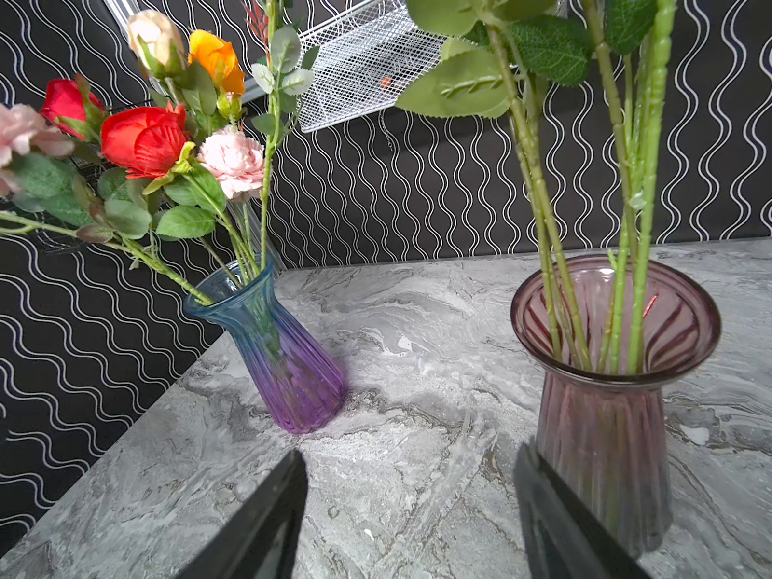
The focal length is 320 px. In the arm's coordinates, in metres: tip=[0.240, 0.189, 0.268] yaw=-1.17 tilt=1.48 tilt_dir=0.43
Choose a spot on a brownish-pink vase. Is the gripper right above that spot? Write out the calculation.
Brownish-pink vase: pixel (606, 425)
Spot straight below the gripper: below the picture
Error right in the picture ≈ 0.087 m
Error up in the picture ≈ 0.060 m
Picture right, in the arm's axes = (cos(yaw), sin(yaw)) = (cos(-1.17), sin(-1.17)) = (0.390, -0.921)
Picture up, in the arm's axes = (-sin(yaw), cos(yaw)) = (0.921, 0.390)
Move = error right · picture right + error up · picture up = 0.087 · (0.390, -0.921) + 0.060 · (0.921, 0.390) = (0.089, -0.057) m
Target = tip + move = (0.240, 0.189) + (0.089, -0.057) = (0.329, 0.132) m
Length of the move = √(0.089² + (-0.057)²) = 0.106 m
Lined up (within 0.02 m)? 0.106 ≥ 0.02, so no
